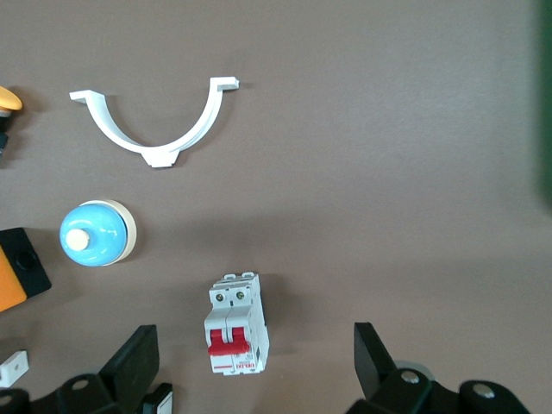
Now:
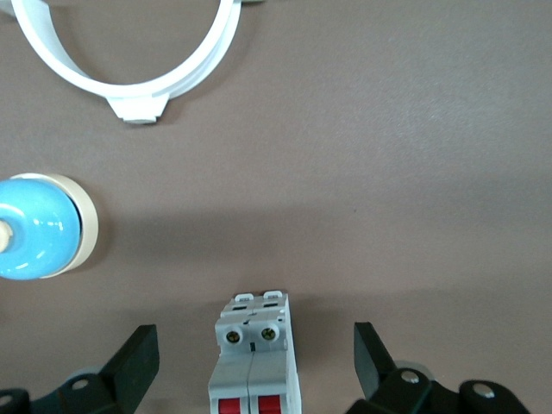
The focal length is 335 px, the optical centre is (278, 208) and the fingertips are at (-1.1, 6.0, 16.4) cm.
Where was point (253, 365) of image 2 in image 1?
[230, 312]
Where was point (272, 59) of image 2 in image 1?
[243, 124]
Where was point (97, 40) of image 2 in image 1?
[134, 116]
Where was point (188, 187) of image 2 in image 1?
[193, 206]
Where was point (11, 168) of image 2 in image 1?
[82, 196]
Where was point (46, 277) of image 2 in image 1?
[105, 265]
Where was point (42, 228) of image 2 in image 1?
[105, 234]
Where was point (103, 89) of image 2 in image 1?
[140, 149]
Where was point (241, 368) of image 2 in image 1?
[224, 313]
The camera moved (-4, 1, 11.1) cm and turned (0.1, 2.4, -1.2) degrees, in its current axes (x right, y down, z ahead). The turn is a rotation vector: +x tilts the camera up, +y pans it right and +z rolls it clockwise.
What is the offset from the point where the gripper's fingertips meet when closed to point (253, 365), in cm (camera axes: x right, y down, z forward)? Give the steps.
Match in image 1: (230, 312)
Lens distortion: small
With the camera's turn undone = (230, 312) rotated by (-0.1, -2.4, 1.2) degrees = (213, 312)
Parallax in y = 312 - 365 = -53 px
Pixels from centre = 312 - 208 = 104 px
Depth = (focal length × move down - pixels from centre × move ahead) / parallax = (335 × 1 - 104 × 11.1) / (-53) = (335 - 1154.4) / (-53) = -819.4 / (-53) = 15.5 cm
Right of the camera = (x - centre x) × depth / focal length = (253 - 278) × 15.5 / 335 = -1.2 cm
Down from the camera = (y - centre y) × depth / focal length = (365 - 208) × 15.5 / 335 = 7.3 cm
Offset = (right, down, depth) - fingertips = (-1.2, 7.3, 15.5) - (-1.1, 6.0, 16.4) = (-0.1, 1.3, -0.9) cm
Would closing now pinch that exact spot? maybe
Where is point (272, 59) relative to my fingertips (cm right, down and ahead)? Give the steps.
Match in image 1: (243, 124)
Lens distortion: small
With the camera's turn undone = (243, 124) rotated by (-0.1, -2.4, 1.2) degrees = (231, 123)
Parallax in y = 123 - 59 = 64 px
Pixels from centre = 123 - 208 = -85 px
Depth = (focal length × move down - pixels from centre × move ahead) / parallax = (335 × 1 - (-85) × 11.1) / 64 = (335 - (-943.5)) / 64 = 1278.5 / 64 = 20.0 cm
Right of the camera = (x - centre x) × depth / focal length = (272 - 278) × 20.0 / 335 = -0.4 cm
Down from the camera = (y - centre y) × depth / focal length = (59 - 208) × 20.0 / 335 = -8.9 cm
Offset = (right, down, depth) - fingertips = (-0.4, -8.9, 20.0) - (-1.1, 6.0, 16.4) = (0.7, -14.9, 3.6) cm
Would closing now pinch that exact spot? no
